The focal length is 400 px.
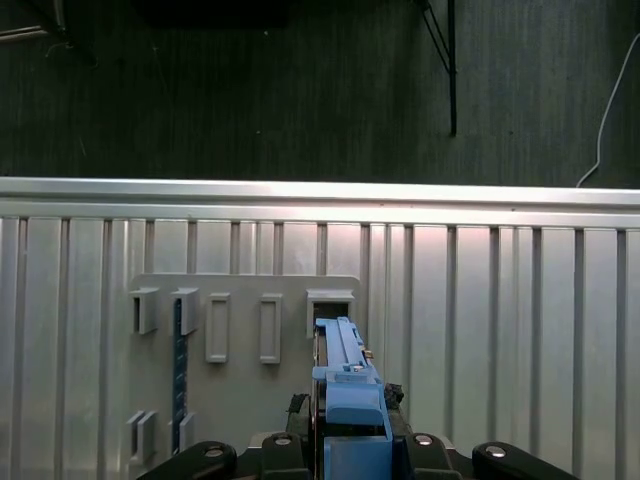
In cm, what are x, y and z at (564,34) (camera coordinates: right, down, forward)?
(75.5, -64.9, 120.8)

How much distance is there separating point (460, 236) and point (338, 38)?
1.042 meters

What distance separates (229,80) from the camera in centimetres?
119.4

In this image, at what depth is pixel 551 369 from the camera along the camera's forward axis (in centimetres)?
36.0

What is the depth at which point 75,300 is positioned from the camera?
1.179 feet

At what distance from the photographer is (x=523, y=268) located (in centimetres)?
36.2

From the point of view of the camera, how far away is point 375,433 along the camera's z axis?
0.122 meters

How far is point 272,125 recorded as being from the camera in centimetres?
119.2

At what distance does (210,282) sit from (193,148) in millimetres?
943

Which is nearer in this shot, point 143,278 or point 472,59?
point 143,278

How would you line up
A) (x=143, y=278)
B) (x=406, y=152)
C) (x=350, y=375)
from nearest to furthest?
(x=350, y=375), (x=143, y=278), (x=406, y=152)

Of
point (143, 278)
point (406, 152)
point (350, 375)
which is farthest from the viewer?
point (406, 152)

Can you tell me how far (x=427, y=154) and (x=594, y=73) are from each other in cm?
58.0

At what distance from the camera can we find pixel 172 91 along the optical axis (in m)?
1.194

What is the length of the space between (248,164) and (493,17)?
0.880 m

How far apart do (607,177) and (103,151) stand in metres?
1.542

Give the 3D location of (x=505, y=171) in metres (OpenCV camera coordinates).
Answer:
(0.563, -0.222, 1.195)

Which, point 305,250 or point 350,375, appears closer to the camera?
point 350,375

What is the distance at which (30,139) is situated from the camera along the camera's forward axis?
1203mm

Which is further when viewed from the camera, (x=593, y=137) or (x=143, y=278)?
(x=593, y=137)

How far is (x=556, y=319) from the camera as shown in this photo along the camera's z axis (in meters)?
0.361

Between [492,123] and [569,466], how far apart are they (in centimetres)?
105.8

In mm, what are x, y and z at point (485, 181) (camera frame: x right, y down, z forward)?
(501, -191, 1194)
